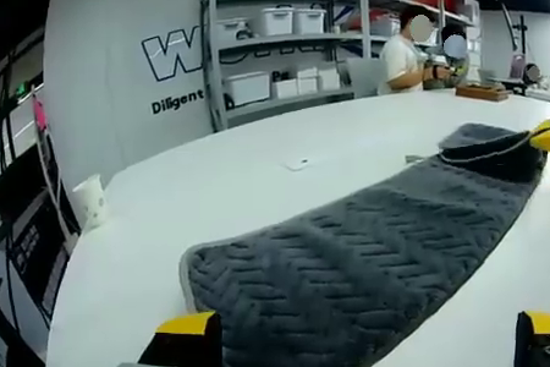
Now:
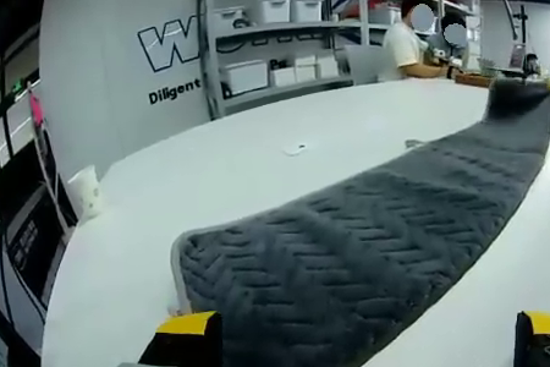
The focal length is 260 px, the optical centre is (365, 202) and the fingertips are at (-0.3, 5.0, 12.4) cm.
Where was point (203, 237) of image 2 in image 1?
[210, 250]
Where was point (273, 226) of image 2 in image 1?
[277, 241]
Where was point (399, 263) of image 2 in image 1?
[398, 277]
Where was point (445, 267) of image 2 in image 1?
[442, 281]
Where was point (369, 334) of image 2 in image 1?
[370, 345]
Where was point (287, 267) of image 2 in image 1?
[292, 281]
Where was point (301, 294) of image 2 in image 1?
[305, 306]
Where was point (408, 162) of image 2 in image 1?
[408, 177]
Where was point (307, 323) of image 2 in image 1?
[311, 333]
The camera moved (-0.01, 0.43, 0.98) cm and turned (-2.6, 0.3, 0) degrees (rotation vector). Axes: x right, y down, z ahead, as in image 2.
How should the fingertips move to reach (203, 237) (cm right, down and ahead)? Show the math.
Match in image 1: (210, 250)
Lens distortion: too large to triangulate
Depth ≈ 19.3 cm
Right of the camera ≈ -14.1 cm
Down from the camera ≈ 3.0 cm
From the fingertips = (right, down, depth) − fingertips = (-14.1, 3.0, 19.3) − (-0.3, 5.0, 12.4) = (-13.8, -2.0, 6.9) cm
Would closing now pinch that exact spot? no
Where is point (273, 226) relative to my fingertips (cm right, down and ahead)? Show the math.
Match in image 1: (277, 241)
Lens distortion: small
Without the rotation = (277, 241) rotated by (2.6, -0.3, 0) degrees = (276, 229)
Shift in x = 276 − 273 = 3 px, too small to triangulate
Depth ≈ 22.8 cm
Right of the camera ≈ -8.5 cm
Down from the camera ≈ 2.2 cm
From the fingertips = (right, down, depth) − fingertips = (-8.5, 2.2, 22.8) − (-0.3, 5.0, 12.4) = (-8.2, -2.8, 10.4) cm
Would closing now pinch that exact spot? no
